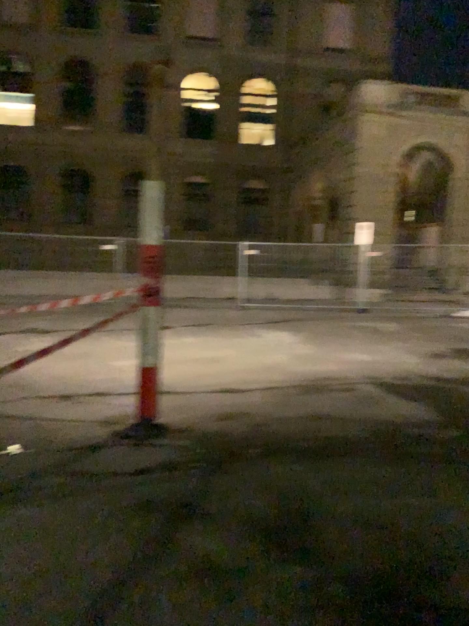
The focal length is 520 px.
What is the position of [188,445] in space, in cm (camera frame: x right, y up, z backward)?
(-34, -104, -388)

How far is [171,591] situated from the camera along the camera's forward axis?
215 cm

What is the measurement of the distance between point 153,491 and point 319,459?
120cm

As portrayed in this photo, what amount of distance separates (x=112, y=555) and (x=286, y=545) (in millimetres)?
820

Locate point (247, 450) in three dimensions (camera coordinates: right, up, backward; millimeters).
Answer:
(96, -1047, -3795)

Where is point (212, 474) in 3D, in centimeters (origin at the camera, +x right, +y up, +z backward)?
(-13, -108, -333)

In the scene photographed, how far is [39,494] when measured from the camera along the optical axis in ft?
9.91

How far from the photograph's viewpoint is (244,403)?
496 cm

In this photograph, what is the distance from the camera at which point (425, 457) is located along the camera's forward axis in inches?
145

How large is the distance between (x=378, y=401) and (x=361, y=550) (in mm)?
2624

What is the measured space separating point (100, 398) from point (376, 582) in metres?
3.33

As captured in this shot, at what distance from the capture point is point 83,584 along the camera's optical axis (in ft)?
7.19

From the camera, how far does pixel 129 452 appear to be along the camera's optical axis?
369cm

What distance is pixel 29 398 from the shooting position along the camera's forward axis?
4.83 meters

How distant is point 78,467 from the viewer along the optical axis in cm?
341

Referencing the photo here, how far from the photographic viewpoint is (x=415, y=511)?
2.86 metres

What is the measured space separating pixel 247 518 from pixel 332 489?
0.63m
